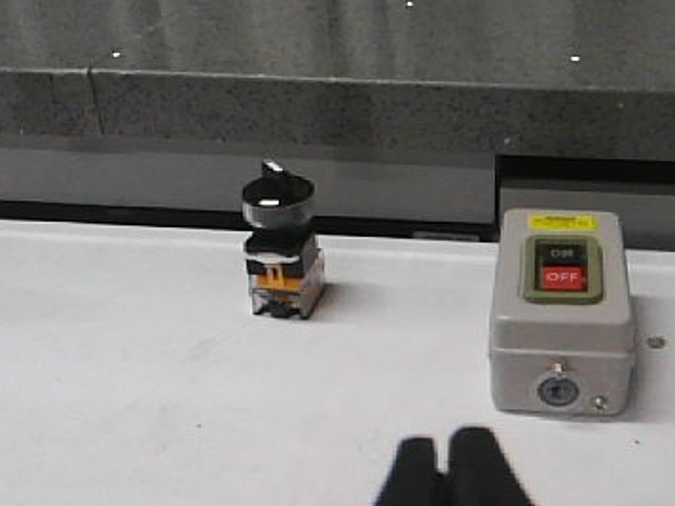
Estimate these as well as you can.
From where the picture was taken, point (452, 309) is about 0.48 m away.
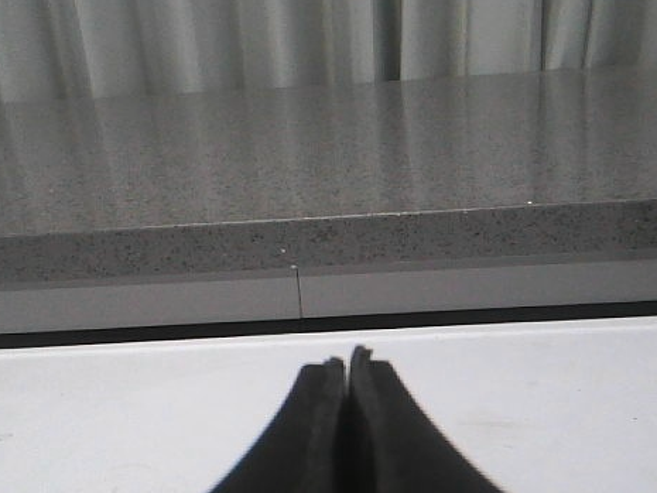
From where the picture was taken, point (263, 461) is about 0.08 m away.
